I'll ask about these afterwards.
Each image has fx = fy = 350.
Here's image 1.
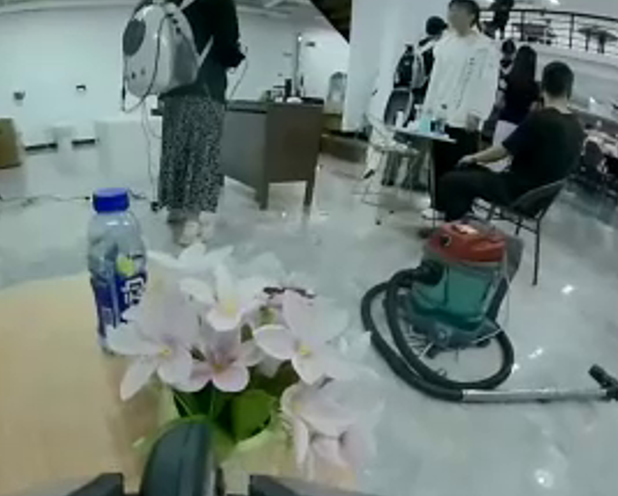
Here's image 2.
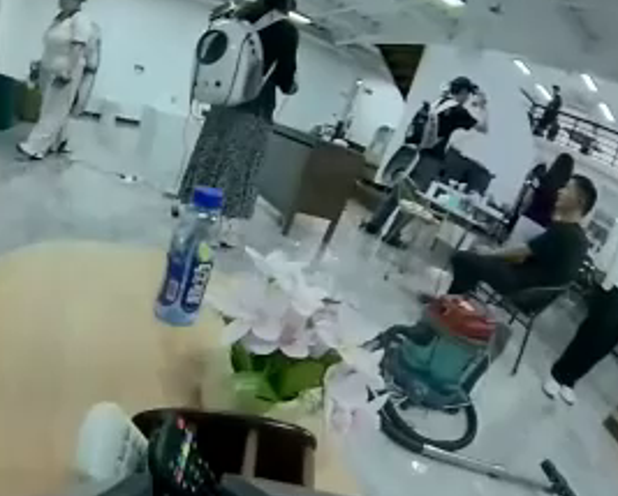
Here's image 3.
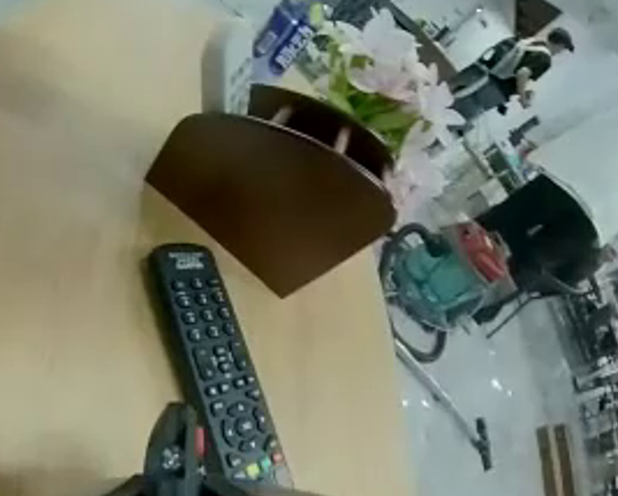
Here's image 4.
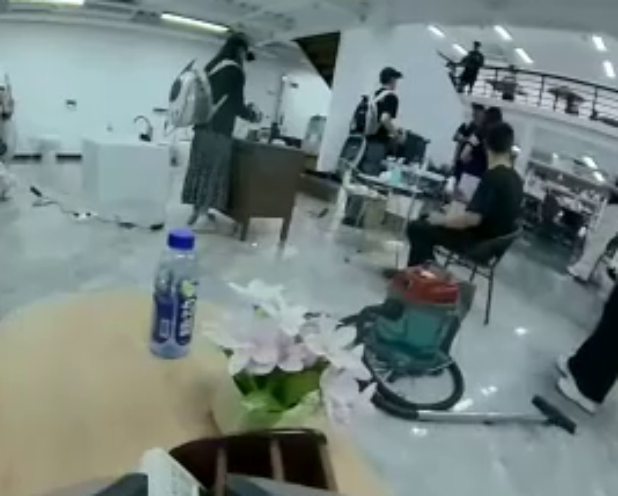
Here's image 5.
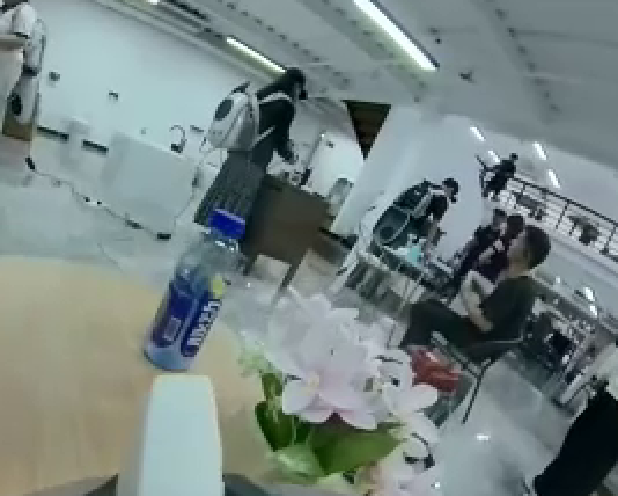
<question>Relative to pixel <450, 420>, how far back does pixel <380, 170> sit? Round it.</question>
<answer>Just about 11ft.</answer>
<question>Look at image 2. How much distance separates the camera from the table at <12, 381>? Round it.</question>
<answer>Depth: 1ft.</answer>
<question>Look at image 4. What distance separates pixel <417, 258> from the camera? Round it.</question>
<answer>Approximately 8ft.</answer>
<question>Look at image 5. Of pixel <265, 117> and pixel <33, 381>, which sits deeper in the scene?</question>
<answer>Pixel <265, 117> is the farther one.</answer>
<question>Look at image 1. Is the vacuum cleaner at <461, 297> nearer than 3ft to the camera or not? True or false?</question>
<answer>false</answer>
